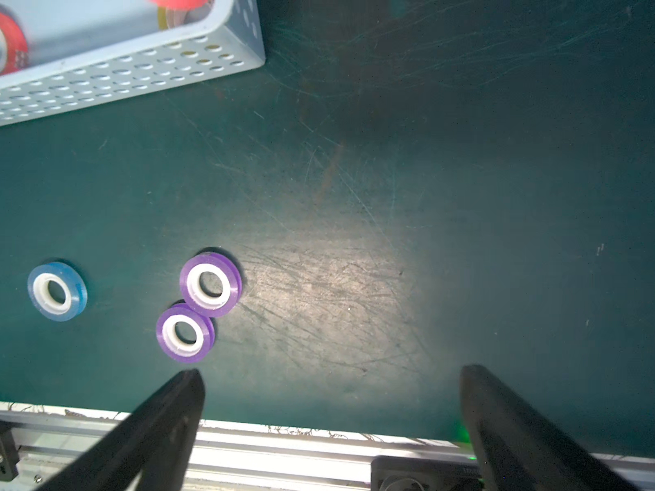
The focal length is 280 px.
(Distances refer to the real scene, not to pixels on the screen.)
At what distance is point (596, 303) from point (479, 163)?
0.14 metres

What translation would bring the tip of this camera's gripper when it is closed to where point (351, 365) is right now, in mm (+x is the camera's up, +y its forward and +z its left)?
(-52, 154, -22)

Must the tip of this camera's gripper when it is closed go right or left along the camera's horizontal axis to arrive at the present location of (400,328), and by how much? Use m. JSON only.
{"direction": "right", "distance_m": 0.063}

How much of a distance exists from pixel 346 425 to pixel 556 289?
0.21m

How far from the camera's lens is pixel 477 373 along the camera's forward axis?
9.2 cm

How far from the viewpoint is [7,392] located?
0.985 ft

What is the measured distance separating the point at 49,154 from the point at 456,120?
33.6 centimetres

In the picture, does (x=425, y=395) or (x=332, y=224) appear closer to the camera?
(x=332, y=224)

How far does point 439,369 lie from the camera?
0.796 ft

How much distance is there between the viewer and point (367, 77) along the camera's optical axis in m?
0.20

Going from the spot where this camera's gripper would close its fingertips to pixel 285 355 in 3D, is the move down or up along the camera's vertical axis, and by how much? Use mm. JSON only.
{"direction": "down", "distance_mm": 46}

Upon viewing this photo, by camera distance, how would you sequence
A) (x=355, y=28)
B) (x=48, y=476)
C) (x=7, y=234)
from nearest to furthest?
(x=355, y=28), (x=7, y=234), (x=48, y=476)

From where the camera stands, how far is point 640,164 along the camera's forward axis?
7.53 inches

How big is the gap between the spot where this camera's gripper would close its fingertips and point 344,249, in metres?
0.14

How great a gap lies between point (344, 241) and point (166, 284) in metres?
0.17

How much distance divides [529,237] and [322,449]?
0.841 feet

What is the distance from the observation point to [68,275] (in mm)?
253

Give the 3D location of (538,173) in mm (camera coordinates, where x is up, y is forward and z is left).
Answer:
(49, 199, -152)

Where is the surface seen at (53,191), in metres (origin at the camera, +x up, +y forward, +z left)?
(0.045, 0.241, 0.244)

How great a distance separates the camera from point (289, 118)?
0.21 m

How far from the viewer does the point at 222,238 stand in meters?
0.23

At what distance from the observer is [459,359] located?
0.24m

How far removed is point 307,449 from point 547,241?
0.28m

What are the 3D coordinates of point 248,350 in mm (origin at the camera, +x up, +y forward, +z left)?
(-91, 258, 74)

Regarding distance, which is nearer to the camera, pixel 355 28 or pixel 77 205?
pixel 355 28

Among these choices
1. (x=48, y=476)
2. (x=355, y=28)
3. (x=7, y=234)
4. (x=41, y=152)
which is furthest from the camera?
(x=48, y=476)

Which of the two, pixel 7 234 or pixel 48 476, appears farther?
pixel 48 476
